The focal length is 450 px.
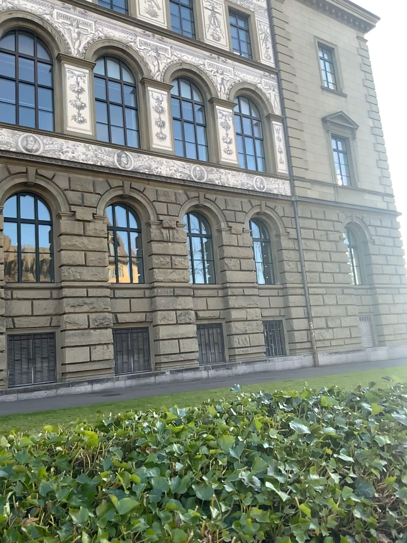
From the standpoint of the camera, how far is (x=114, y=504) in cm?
101

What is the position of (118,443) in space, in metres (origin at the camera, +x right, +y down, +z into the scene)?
(-0.25, 0.53, 1.34)

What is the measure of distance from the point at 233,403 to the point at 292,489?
51 centimetres

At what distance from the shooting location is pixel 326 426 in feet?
5.30

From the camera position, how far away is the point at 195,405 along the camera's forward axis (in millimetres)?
1628

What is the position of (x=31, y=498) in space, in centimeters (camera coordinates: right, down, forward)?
(-38, 52, 101)

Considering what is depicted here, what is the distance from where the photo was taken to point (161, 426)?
1428 mm

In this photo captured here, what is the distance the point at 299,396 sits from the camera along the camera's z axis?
1.84m

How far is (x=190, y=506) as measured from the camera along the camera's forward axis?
1.09 meters

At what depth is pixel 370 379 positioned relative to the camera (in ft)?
7.56

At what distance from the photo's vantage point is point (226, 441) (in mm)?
1363

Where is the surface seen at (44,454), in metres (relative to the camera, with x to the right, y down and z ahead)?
(-0.43, 0.51, 1.22)

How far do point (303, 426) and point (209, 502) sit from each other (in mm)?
554

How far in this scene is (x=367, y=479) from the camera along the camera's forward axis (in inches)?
55.8
